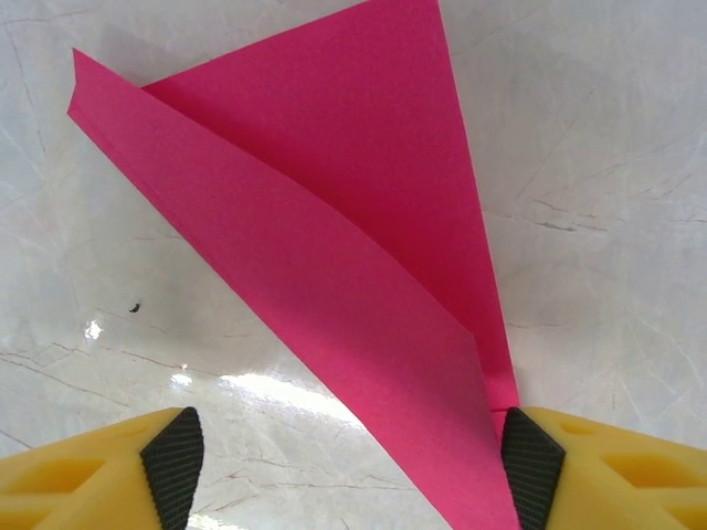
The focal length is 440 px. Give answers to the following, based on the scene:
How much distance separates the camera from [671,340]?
0.376ft

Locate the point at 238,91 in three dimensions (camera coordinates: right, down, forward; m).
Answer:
(-0.024, -0.039, 0.096)

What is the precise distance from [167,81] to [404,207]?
0.06m

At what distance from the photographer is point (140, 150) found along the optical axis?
9.8cm

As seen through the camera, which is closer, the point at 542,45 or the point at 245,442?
the point at 542,45

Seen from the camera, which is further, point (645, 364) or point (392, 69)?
point (645, 364)

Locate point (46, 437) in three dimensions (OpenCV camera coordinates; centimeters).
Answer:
(-8.3, 4.7, 11.8)

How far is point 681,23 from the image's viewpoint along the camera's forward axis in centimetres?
9.6

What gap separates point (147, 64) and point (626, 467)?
123 mm

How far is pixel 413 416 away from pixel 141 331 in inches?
2.90

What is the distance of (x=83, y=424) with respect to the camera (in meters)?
0.12

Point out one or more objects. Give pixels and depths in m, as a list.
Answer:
- paper plane [366, 220]: 0.102 m

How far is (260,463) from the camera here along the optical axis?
0.12 m

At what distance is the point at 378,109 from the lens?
9.7 centimetres

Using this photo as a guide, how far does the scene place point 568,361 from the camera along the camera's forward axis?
11.6 cm

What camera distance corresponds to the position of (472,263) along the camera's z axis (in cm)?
10.6

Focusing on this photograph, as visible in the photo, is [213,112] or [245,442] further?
[245,442]

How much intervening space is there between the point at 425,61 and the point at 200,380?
0.10 metres
